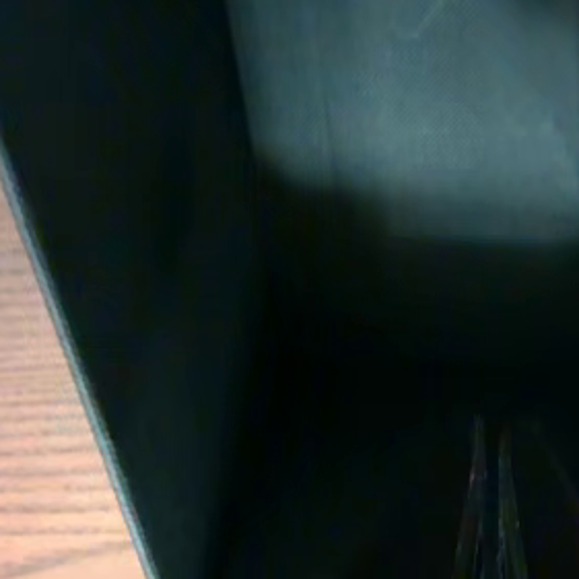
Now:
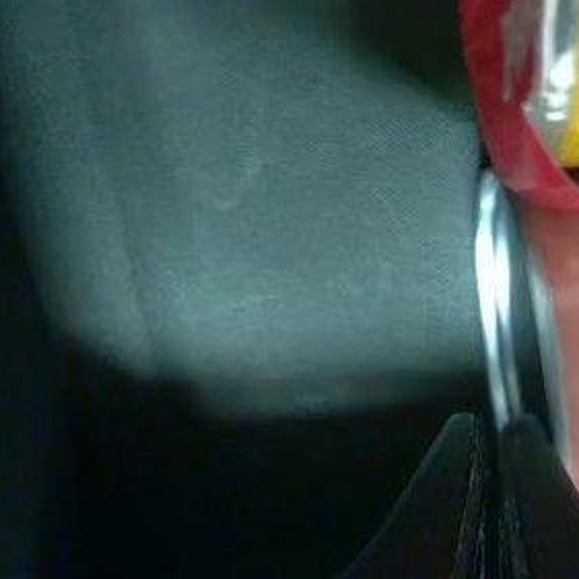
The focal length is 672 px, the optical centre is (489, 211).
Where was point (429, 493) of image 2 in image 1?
on the gripper
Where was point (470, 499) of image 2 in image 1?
on the gripper
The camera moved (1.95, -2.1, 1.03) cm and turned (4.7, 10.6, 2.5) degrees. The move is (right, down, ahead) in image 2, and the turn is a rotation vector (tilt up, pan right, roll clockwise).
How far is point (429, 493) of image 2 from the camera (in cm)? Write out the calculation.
In image 1: it moves with the camera, so can't triangulate
Depth ≈ 6.9 cm
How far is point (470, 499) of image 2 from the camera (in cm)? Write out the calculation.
In image 1: it moves with the camera, so can't triangulate
Depth ≈ 7.0 cm
